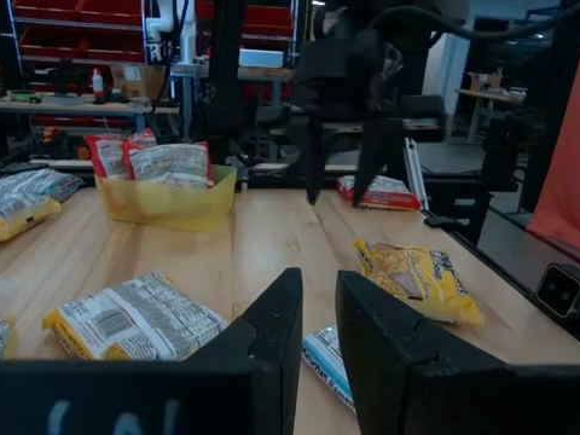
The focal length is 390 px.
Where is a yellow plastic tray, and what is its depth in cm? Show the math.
Location: (178, 207)
Opposite edges: (105, 208), (234, 196)
Size in the image = sqrt((234 - 105)^2 + (208 - 196)^2) = 130 px
Physical size ≈ 19.0 cm
Depth = focal length * physical size / size in the image = 390 * 19.0 / 130 = 57.0 cm
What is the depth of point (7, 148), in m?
2.62
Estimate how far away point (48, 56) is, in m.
3.49
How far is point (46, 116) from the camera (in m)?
2.74
